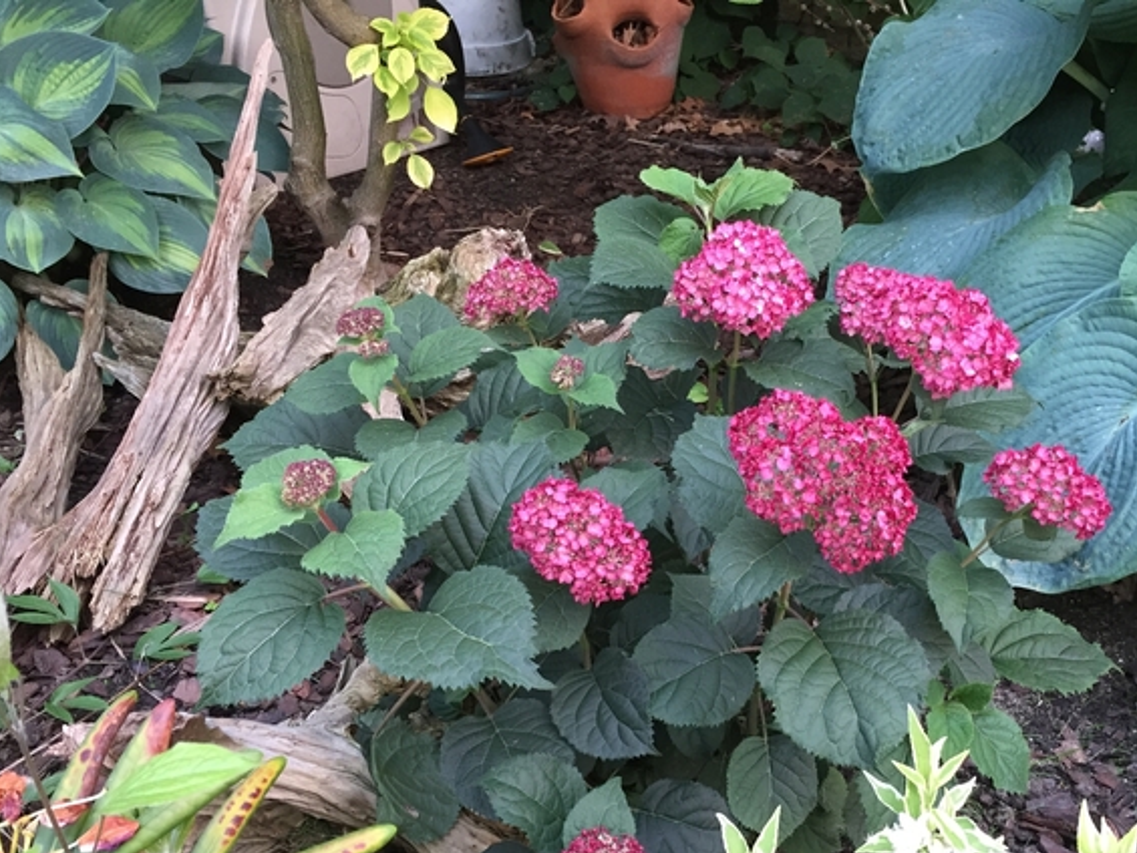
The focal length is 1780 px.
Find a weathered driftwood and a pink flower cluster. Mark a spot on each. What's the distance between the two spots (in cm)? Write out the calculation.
Weathered driftwood: at (159, 419), depth ≈ 222.7 cm
Pink flower cluster: at (826, 475), depth ≈ 139.1 cm
Gap across the image ≈ 76.8 cm
Depth gap = 222.7 − 139.1 = 83.6 cm
Total distance = √(gap across the image² + depth gap²) = √(76.8² + 83.6²) = 113.5 cm
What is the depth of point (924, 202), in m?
2.48
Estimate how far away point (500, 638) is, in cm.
143.2
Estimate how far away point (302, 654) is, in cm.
145.0
